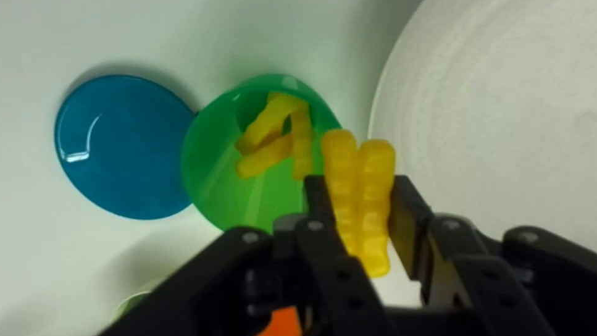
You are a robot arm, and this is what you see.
Prompt: What's the range from the camera to the blue round lid (centimetres)? Just the number.
Response: 28.2

